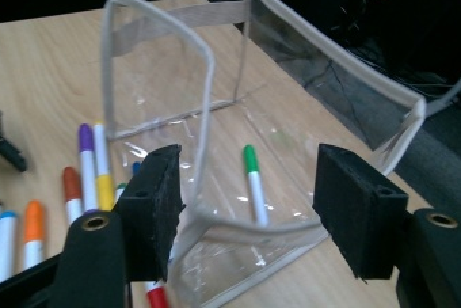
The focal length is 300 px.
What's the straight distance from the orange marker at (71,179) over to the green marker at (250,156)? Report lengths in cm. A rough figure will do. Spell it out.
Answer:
Twenty-two centimetres.
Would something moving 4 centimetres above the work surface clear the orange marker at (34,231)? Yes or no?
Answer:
Yes.
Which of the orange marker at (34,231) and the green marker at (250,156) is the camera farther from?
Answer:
The green marker.
